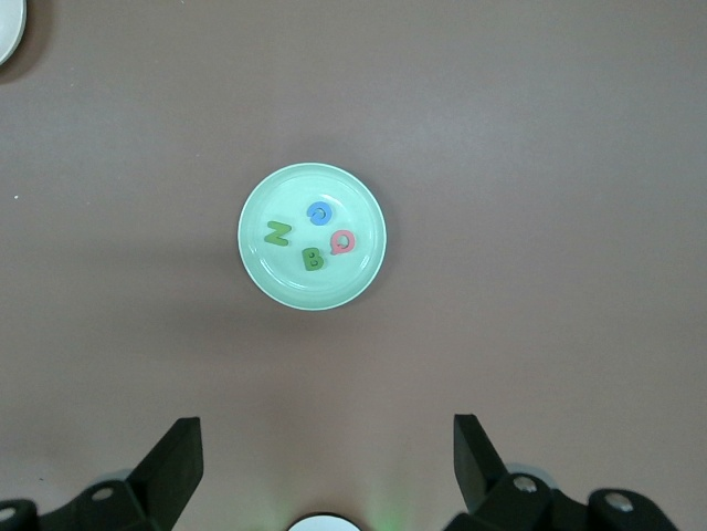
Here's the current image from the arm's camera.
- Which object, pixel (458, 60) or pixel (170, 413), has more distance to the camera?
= pixel (170, 413)
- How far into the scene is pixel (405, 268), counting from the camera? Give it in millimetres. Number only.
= 602
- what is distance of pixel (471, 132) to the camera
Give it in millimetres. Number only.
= 567
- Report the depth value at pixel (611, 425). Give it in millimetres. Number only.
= 640
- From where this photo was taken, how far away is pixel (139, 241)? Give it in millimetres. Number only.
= 603
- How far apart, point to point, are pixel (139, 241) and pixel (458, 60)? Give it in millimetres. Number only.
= 500
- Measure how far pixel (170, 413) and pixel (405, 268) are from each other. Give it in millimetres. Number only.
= 420
